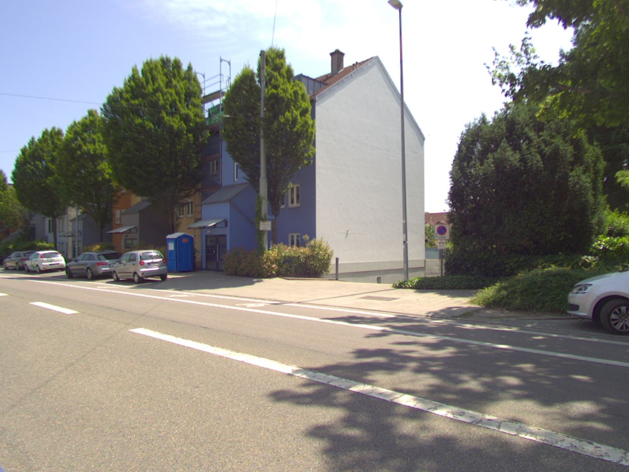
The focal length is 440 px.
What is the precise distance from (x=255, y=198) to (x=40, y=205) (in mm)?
27664

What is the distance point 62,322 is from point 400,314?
720 cm

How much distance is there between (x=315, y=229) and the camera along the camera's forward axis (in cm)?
2375

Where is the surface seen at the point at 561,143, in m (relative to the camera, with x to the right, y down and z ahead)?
(7.98, -2.91, 13.99)

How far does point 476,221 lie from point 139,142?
19.6 meters

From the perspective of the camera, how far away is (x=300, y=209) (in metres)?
24.6

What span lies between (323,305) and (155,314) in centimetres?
442

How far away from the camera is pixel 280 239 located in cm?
2567

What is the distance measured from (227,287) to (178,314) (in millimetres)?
8323

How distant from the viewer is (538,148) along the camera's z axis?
14.6 meters

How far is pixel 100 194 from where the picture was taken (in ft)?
117

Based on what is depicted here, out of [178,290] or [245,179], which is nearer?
[178,290]

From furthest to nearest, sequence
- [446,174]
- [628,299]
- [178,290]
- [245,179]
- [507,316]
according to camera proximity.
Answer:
1. [245,179]
2. [178,290]
3. [446,174]
4. [507,316]
5. [628,299]

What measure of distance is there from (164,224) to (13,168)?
19.8 meters

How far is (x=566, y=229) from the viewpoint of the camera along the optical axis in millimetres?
14342

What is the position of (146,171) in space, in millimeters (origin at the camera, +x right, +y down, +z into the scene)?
(-10190, -3775, 27062)

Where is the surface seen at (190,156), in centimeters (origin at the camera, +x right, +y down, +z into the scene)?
(-757, -472, 2732)

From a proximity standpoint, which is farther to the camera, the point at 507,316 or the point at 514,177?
the point at 514,177

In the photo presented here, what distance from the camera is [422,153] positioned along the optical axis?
32.2 metres

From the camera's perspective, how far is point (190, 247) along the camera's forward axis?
26069mm

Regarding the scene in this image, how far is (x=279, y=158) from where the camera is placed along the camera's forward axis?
20.7 m

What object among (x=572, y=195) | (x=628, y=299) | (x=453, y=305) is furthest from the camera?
(x=572, y=195)

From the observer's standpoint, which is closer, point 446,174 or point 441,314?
point 441,314
